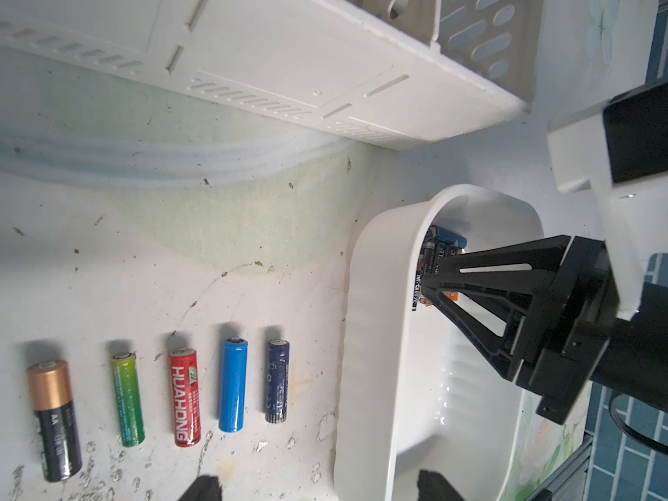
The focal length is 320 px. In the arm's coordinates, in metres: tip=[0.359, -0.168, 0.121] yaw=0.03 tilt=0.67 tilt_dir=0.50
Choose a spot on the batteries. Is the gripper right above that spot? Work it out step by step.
Batteries: at (184, 397)
Where the gripper would land: (207, 357)
Gap right in the image ≈ -0.015 m
Gap up in the image ≈ -0.013 m
Image right, in the arm's axes = (cos(yaw), sin(yaw)) = (cos(0.03), sin(0.03)) = (1.000, 0.030)
Image up, in the arm's axes = (-sin(yaw), cos(yaw)) = (-0.030, 1.000)
Move = gap right · image right + gap up · image up = -0.015 · (1.000, 0.030) + (-0.013) · (-0.030, 1.000) = (-0.015, -0.013) m
Goal = tip + move = (0.359, -0.168) + (-0.015, -0.013) = (0.344, -0.181) m
Distance to move = √((-0.015)² + (-0.013)²) = 0.01985 m
Lined up (within 0.02 m)? 0.01985 < 0.02, so yes
